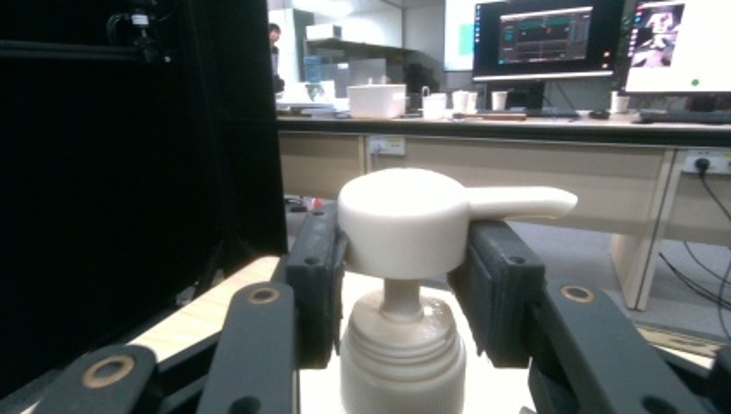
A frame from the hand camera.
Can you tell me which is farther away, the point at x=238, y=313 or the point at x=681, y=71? point at x=681, y=71
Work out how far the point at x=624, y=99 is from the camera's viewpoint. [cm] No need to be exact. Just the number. 163
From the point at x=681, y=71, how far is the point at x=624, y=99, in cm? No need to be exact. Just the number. 21
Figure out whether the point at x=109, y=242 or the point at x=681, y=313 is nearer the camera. point at x=109, y=242
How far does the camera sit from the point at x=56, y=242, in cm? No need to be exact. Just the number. 109
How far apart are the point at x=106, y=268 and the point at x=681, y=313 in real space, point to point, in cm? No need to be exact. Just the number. 218
